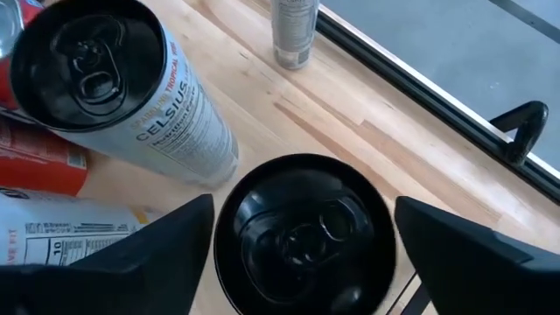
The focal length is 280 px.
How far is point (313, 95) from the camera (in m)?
0.42
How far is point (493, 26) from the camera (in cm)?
143.7
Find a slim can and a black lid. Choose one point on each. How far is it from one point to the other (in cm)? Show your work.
Slim can: pixel (57, 227), depth ≈ 11.9 cm
Black lid: pixel (86, 71), depth ≈ 9.7 cm
Gap in the image plane ≈ 6.6 cm
Depth gap = 11.9 - 9.7 = 2.2 cm
Distance = √(gap in the image plane² + depth gap²) = √(6.6² + 2.2²) = 7.0 cm
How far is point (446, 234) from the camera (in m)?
0.08
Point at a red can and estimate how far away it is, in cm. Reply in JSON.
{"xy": [18, 18], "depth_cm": 14.0}
